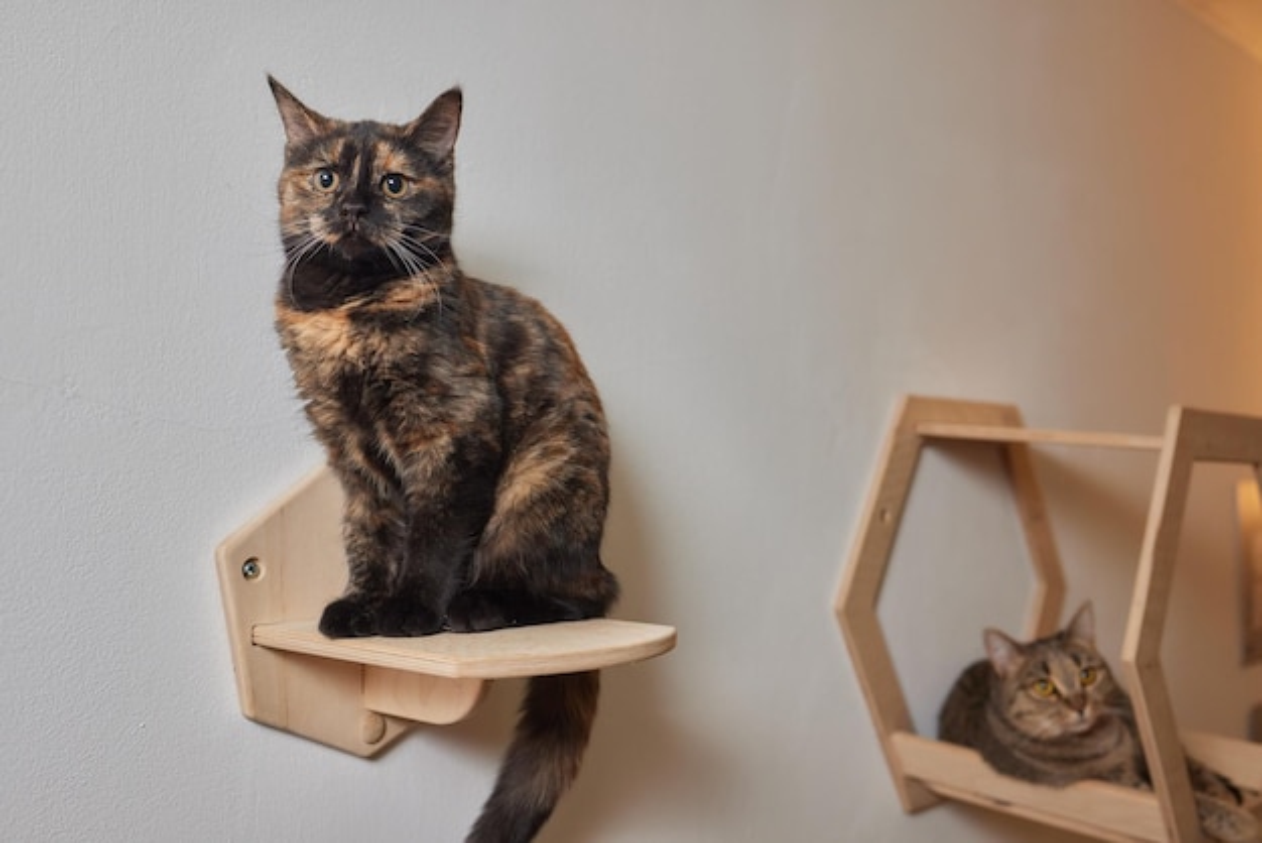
### What's the real length of the wooden shelf platform at (x=373, y=666), longest dimension, in m?
about 0.32m

